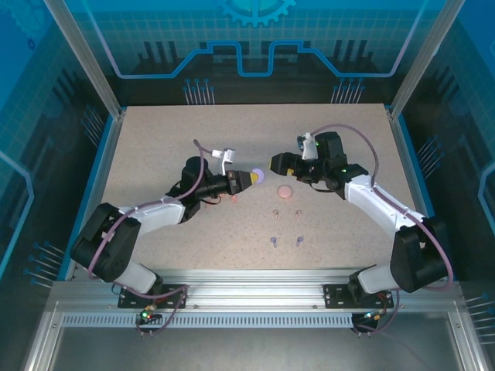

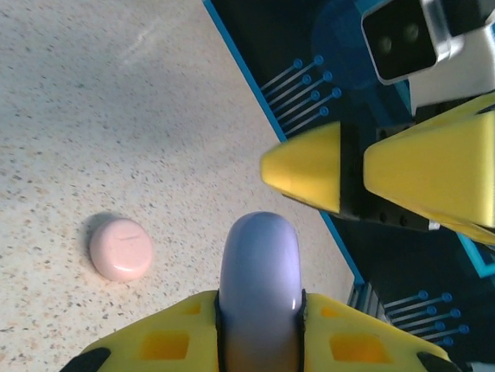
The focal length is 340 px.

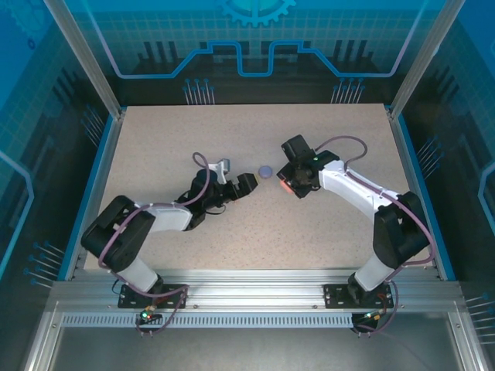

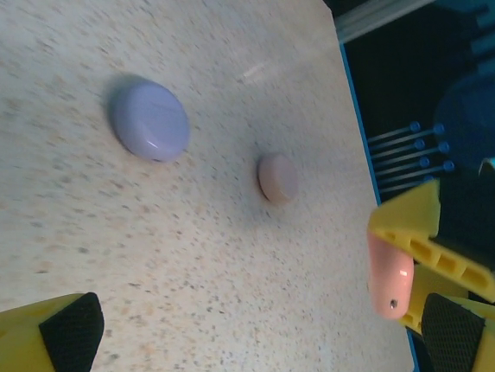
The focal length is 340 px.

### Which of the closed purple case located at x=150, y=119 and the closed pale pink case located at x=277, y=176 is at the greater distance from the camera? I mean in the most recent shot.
The closed pale pink case.

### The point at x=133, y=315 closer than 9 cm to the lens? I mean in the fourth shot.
No.

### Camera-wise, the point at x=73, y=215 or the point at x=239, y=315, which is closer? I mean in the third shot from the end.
The point at x=239, y=315 is closer to the camera.

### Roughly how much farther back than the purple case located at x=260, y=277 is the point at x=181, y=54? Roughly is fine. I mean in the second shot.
The gap is 42 cm.

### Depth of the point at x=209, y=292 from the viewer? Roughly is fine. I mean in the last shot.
Around 22 cm.

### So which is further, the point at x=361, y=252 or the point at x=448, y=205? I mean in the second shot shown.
I'd go with the point at x=361, y=252.

